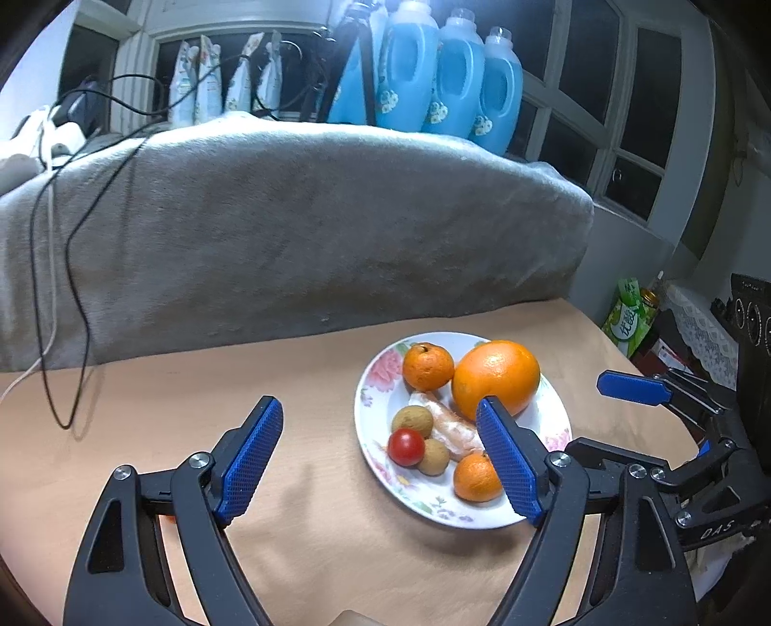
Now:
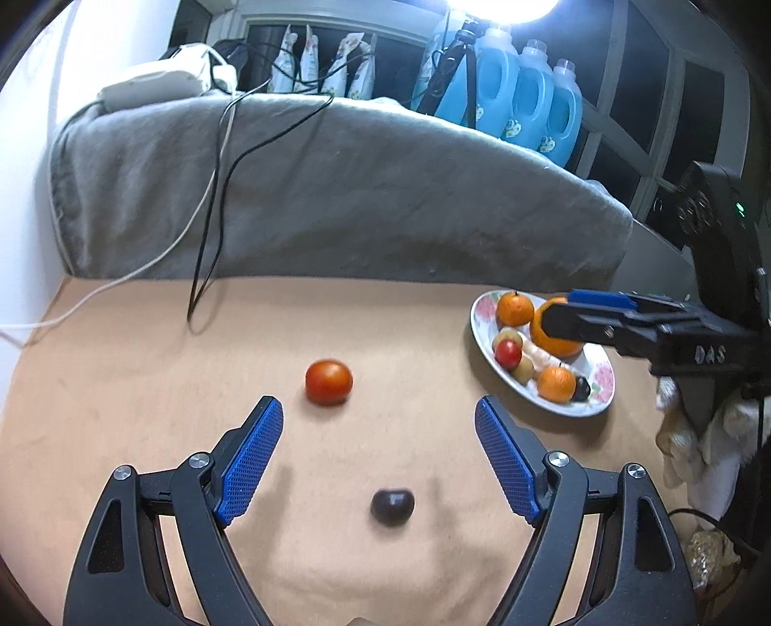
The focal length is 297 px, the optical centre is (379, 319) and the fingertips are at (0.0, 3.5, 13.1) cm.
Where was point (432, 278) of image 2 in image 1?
[326, 327]
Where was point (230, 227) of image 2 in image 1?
[89, 313]
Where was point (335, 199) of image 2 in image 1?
[175, 264]
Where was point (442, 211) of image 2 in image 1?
[313, 248]
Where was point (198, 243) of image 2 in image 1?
[72, 331]
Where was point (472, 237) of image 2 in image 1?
[366, 270]
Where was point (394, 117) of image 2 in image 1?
[217, 142]
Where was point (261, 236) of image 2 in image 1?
[117, 319]
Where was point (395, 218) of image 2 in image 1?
[253, 271]
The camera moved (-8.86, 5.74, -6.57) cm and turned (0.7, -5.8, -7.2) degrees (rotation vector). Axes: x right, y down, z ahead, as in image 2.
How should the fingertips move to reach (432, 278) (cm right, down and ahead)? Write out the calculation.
In image 1: (326, 327)
Lens distortion: small
With the camera's turn undone = (326, 327) rotated by (-0.7, 5.8, 7.2) degrees = (356, 326)
Shift in x = 356 − 432 = -76 px
Pixels from centre = 356 − 379 = -23 px
Depth = (focal length × move right − pixels from centre × move ahead) / shift = (297 × (-8.86) − (-23) × (-6.57)) / (-76) = (-2631.42 − 151.11) / (-76) = -2782.53 / (-76) = 36.6 cm
Right of the camera ≈ 6.6 cm
Down from the camera ≈ -5.2 cm
From the fingertips = (right, down, depth) − fingertips = (6.6, -5.2, 36.6) − (0.0, 3.5, 13.1) = (6.6, -8.7, 23.5) cm
Is that point where the fingertips would close? no
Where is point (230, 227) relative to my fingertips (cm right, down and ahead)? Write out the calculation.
In image 1: (89, 313)
Lens distortion: too large to triangulate
Depth ≈ 25.6 cm
Right of the camera ≈ -14.8 cm
Down from the camera ≈ -9.1 cm
From the fingertips = (right, down, depth) − fingertips = (-14.8, -9.1, 25.6) − (0.0, 3.5, 13.1) = (-14.8, -12.6, 12.5) cm
Is that point where the fingertips would close? no
